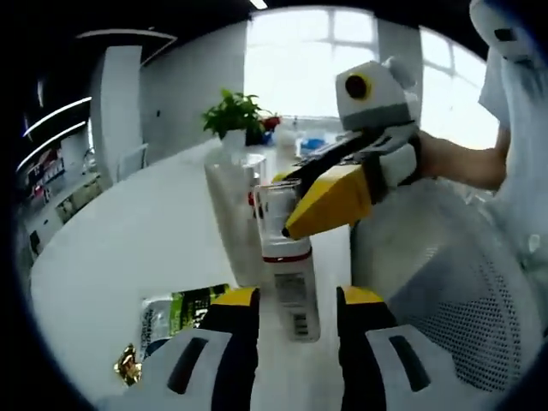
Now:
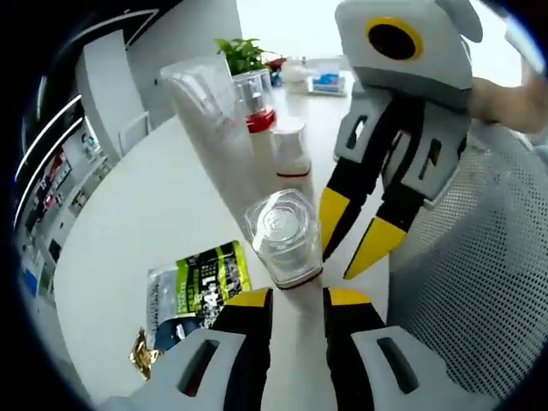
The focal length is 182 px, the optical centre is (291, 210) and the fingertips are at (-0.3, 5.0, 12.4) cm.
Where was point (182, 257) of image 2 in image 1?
[178, 290]
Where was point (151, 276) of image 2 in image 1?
[144, 302]
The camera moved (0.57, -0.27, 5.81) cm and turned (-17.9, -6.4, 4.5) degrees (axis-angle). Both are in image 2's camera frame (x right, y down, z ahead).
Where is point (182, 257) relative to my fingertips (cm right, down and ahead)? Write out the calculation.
Match in image 1: (178, 290)
Lens distortion: too large to triangulate
Estimated depth ≈ 20.2 cm
Right of the camera ≈ -14.3 cm
Down from the camera ≈ 6.1 cm
Offset = (right, down, depth) - fingertips = (-14.3, 6.1, 20.2) - (-0.3, 5.0, 12.4) = (-14.0, 1.1, 7.8) cm
Between the fingers? no
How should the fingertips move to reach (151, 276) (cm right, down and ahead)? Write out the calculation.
Match in image 1: (144, 302)
Lens distortion: too large to triangulate
Estimated depth ≈ 18.5 cm
Right of the camera ≈ -19.7 cm
Down from the camera ≈ 9.3 cm
Offset = (right, down, depth) - fingertips = (-19.7, 9.3, 18.5) - (-0.3, 5.0, 12.4) = (-19.4, 4.3, 6.1) cm
Between the fingers? no
